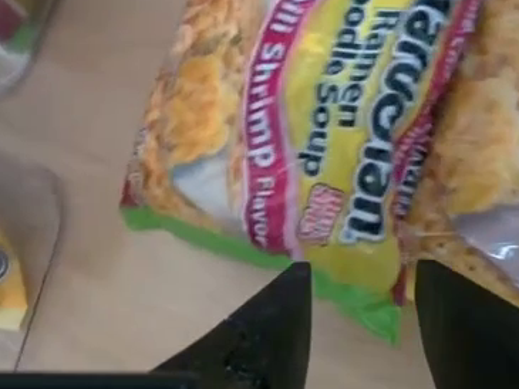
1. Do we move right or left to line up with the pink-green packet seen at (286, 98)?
left
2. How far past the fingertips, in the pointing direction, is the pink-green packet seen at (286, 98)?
0.043 m
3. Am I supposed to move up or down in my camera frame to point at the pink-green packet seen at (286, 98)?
up
